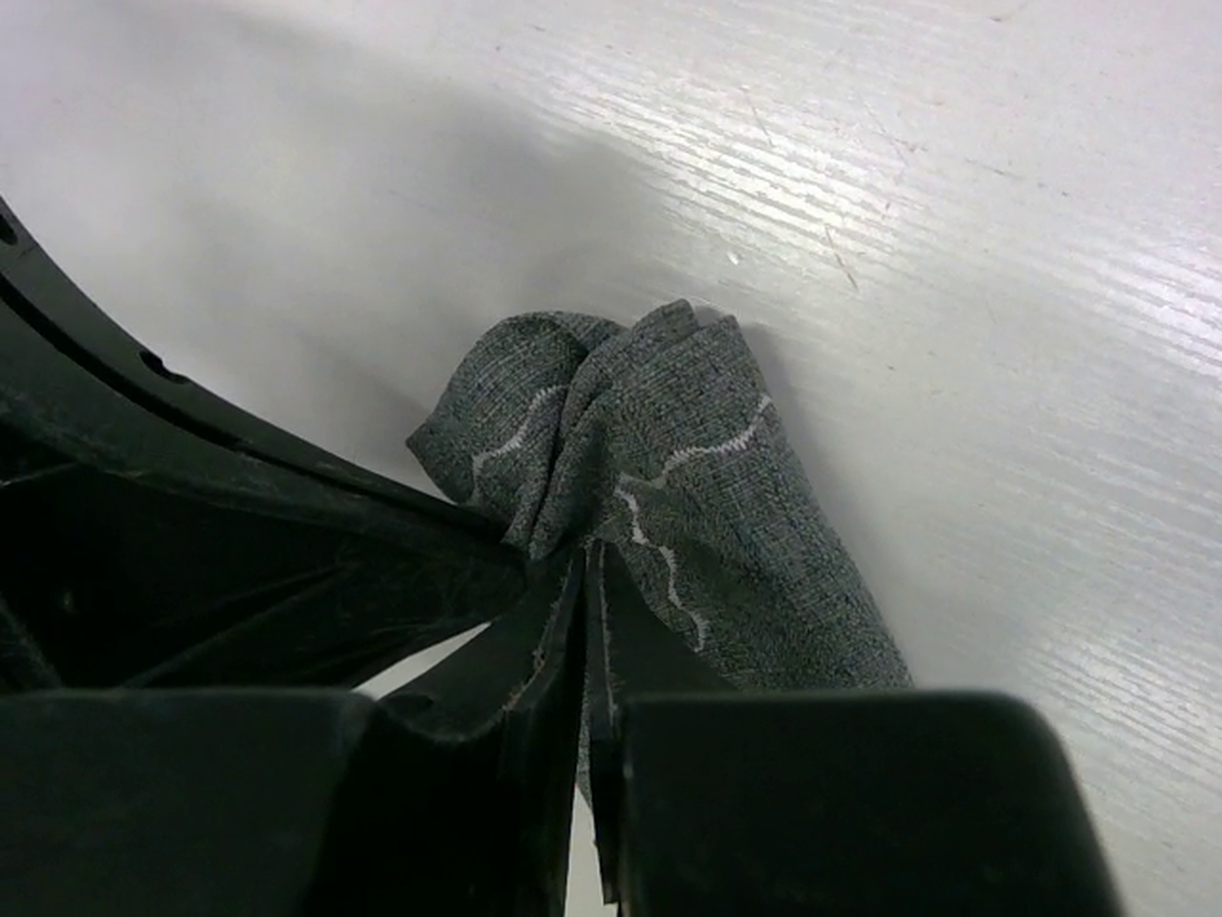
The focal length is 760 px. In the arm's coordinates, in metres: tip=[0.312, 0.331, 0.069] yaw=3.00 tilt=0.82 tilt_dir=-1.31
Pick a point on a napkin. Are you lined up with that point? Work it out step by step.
Napkin: pixel (707, 478)
Going straight down, the gripper lands at: (658, 521)
Offset right in the image: about 0.021 m
Offset up in the image: about 0.016 m
Image right, in the arm's axes = (cos(yaw), sin(yaw)) = (cos(3.00), sin(3.00)) = (-0.990, 0.141)
Image up, in the arm's axes = (-sin(yaw), cos(yaw)) = (-0.141, -0.990)
Move = offset right * image right + offset up * image up = 0.021 * (-0.990, 0.141) + 0.016 * (-0.141, -0.990) = (-0.023, -0.013) m
Target = tip + move = (0.312, 0.331) + (-0.023, -0.013) = (0.289, 0.318) m
Length of the move = sqrt((-0.023)^2 + (-0.013)^2) = 0.026 m
Lined up (within 0.02 m)? 0.026 >= 0.02, so no
